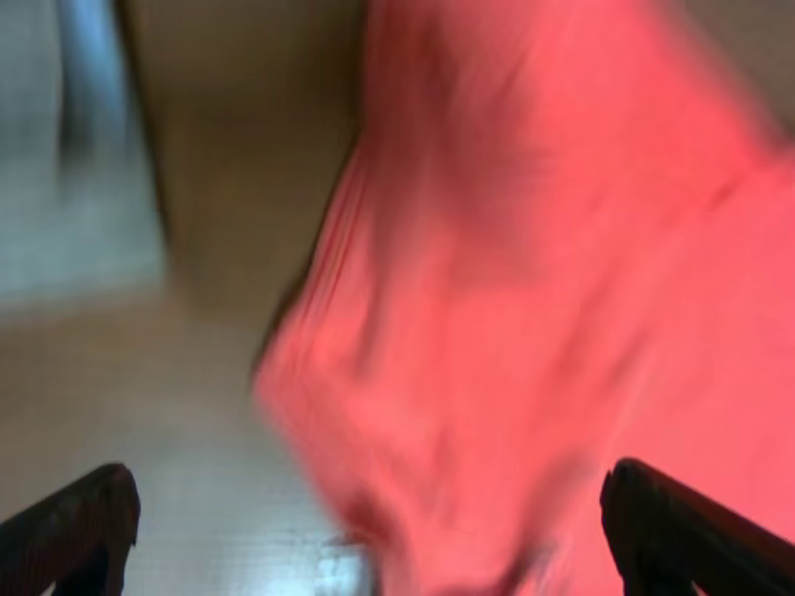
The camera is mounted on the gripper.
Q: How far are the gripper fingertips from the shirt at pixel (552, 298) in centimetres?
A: 16.0cm
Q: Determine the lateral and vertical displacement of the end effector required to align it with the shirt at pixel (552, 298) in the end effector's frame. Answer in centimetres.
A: right: 7.8cm, down: 2.9cm
